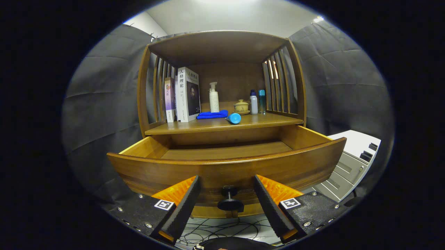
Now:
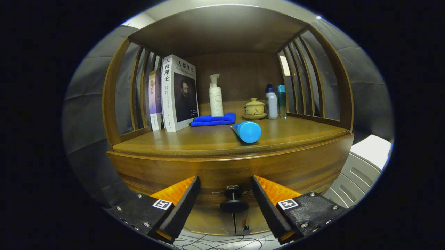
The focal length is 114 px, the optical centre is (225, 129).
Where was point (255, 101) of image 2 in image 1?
[241, 101]
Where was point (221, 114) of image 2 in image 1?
[217, 111]
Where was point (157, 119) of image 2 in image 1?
[172, 114]
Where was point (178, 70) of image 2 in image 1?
[189, 79]
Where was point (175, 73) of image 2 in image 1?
[187, 82]
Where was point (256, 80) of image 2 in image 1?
[244, 85]
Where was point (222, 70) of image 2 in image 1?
[218, 77]
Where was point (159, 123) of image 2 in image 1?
[173, 117]
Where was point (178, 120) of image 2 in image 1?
[189, 114]
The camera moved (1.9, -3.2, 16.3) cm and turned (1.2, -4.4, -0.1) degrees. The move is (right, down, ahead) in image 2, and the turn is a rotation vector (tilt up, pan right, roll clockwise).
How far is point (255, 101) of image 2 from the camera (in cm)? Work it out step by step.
Same point in image 1: (241, 101)
Lens distortion: too large to triangulate
Depth by eye ~ 37.6 cm
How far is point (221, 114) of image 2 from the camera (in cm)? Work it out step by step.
Same point in image 1: (217, 111)
Lens distortion: small
Without the rotation = (217, 111) rotated by (-1.2, 4.4, 0.1) degrees = (226, 113)
Parallax in x = 226 - 221 = 5 px, too small to triangulate
Depth by eye ~ 38.1 cm
